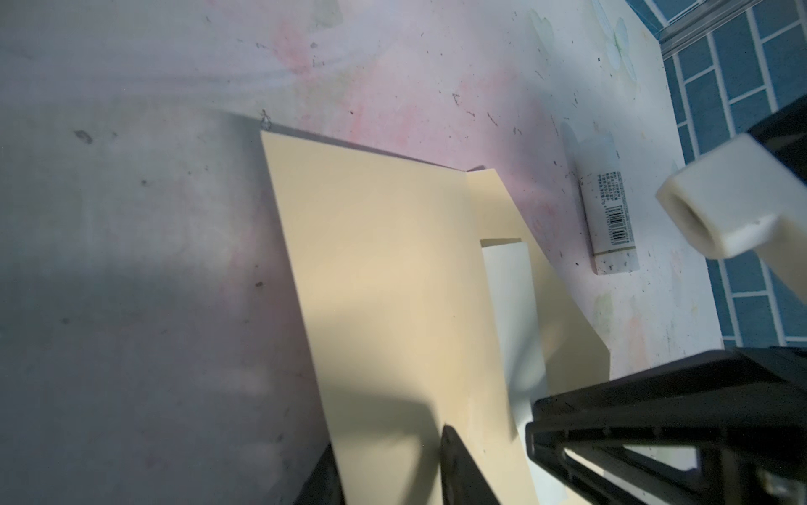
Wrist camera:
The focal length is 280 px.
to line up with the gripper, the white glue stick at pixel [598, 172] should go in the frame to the left.
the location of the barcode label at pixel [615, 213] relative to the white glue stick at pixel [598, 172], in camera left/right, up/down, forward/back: 0.9 centimeters to the right, 2.9 centimeters down and 0.4 centimeters back
